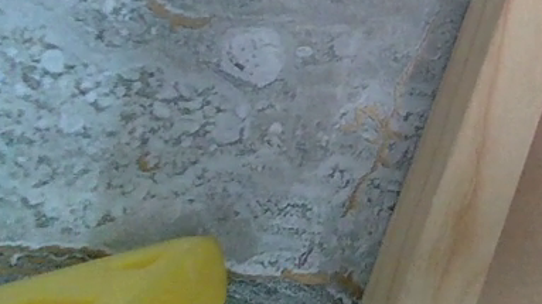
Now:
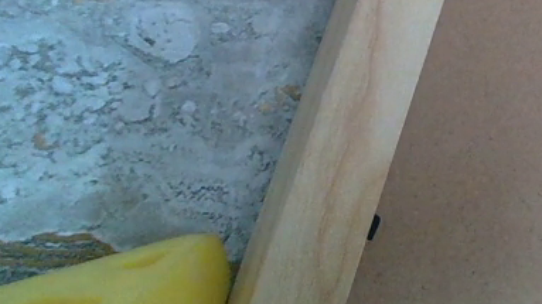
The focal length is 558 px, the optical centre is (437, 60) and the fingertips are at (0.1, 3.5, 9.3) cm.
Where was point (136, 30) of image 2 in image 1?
[227, 56]
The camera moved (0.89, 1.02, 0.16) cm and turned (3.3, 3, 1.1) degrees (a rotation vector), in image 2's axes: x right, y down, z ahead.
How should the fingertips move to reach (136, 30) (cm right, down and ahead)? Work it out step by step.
Same point in image 1: (227, 56)
Lens distortion: small
Without the rotation = (227, 56) rotated by (-3.3, -3, -1.1) degrees = (193, 93)
Shift in y = 93 - 30 = 63 px
Pixels from centre = 93 - 60 = 33 px
Depth = (focal length × move down - pixels from centre × move ahead) / shift = (558 × 1.02 - 33 × 0.16) / 63 = (569.16 - 5.28) / 63 = 563.88 / 63 = 9.0 cm
Right of the camera = (x - centre x) × depth / focal length = (136 - 437) × 9.0 / 558 = -4.9 cm
Down from the camera = (y - centre y) × depth / focal length = (30 - 60) × 9.0 / 558 = -0.5 cm
Offset = (right, down, depth) - fingertips = (-4.9, -0.5, 9.0) - (0.1, 3.5, 9.3) = (-5.0, -4.0, -0.3) cm
Is that point where the fingertips would close? no
